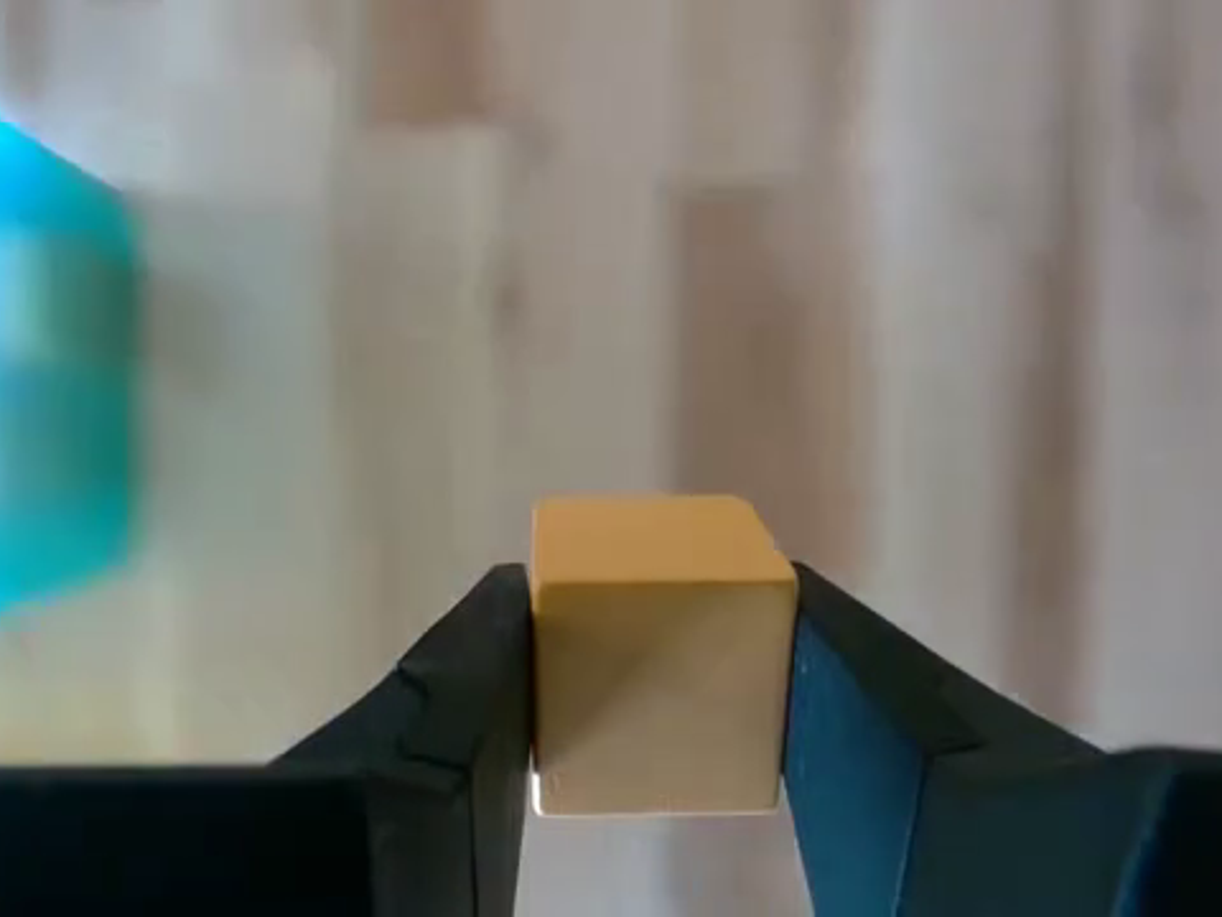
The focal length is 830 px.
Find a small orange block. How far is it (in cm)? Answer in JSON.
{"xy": [663, 599], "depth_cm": 8.5}
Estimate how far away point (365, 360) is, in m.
0.202
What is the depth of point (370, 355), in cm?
20.1
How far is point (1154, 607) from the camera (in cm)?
15.9
